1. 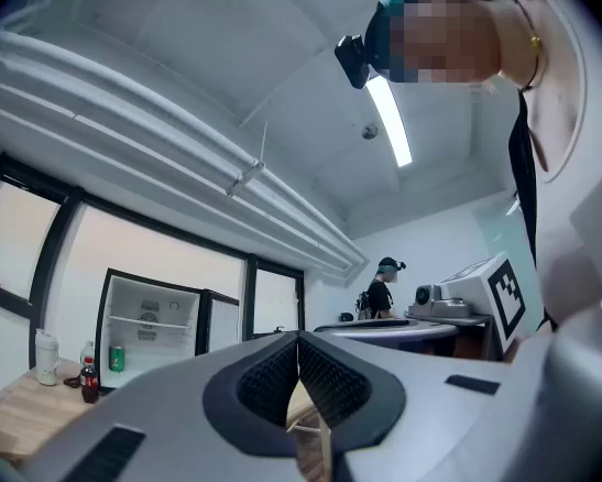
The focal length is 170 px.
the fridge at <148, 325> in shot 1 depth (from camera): 546 mm
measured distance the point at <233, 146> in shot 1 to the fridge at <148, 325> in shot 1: 1062 mm
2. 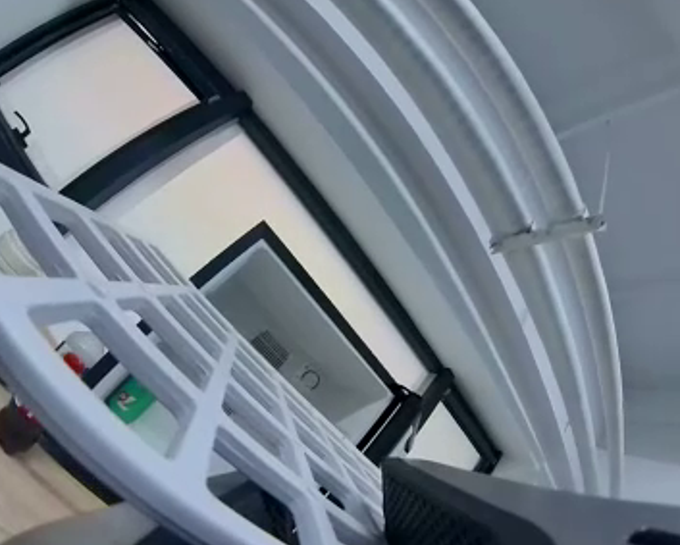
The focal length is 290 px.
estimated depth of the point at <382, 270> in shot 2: 1328 mm
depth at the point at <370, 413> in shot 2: 493 mm
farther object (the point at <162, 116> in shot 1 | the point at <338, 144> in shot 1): the point at <338, 144> in shot 1
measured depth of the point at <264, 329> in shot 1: 1618 mm
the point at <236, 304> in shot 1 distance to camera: 928 mm
